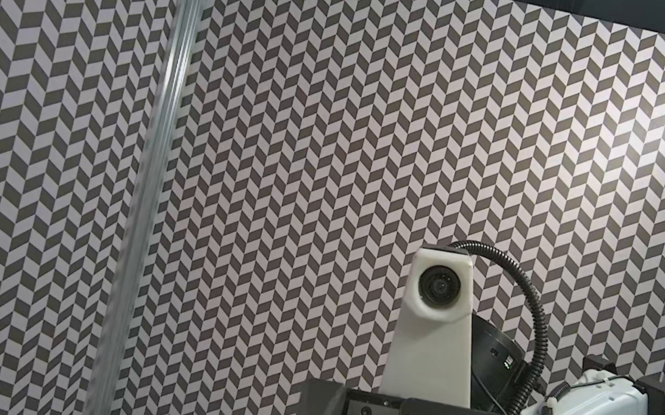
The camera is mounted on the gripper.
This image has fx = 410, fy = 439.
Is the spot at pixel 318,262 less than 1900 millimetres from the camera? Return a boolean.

true

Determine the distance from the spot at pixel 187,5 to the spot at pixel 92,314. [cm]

56.8 centimetres

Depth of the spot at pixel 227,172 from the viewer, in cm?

84.1 centimetres

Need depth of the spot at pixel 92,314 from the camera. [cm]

81.6 centimetres

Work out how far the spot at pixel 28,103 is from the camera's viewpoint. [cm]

65.0 centimetres

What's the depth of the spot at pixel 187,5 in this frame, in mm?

859 millimetres

